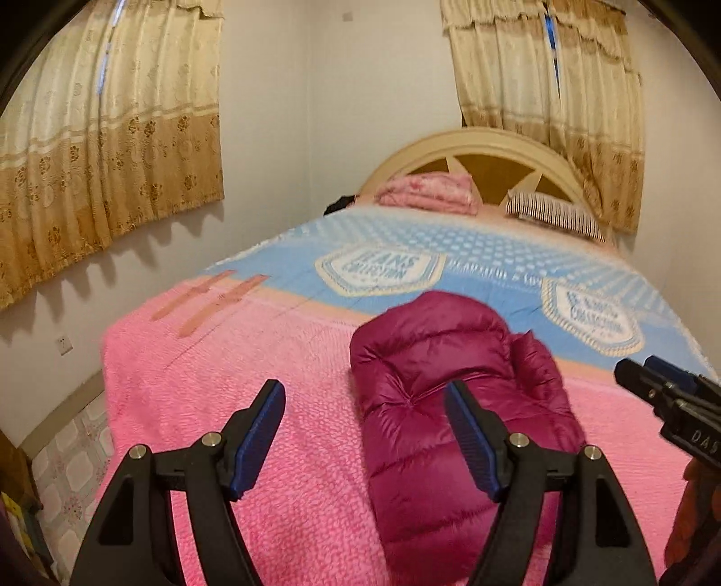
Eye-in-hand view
Measured from the camera, the headboard @ (x=487, y=144) is 1.45 metres away.
The camera depth at the striped pillow @ (x=554, y=212) is 1.22 metres.
The camera is separated from the spot at pixel (x=334, y=247) by 0.82 metres.
Of the two, the magenta puffer jacket @ (x=433, y=406) and the spot at pixel (x=206, y=100), the farther is the spot at pixel (x=206, y=100).
The folded pink quilt @ (x=428, y=189) appears at a camera distance of 1.38 metres.
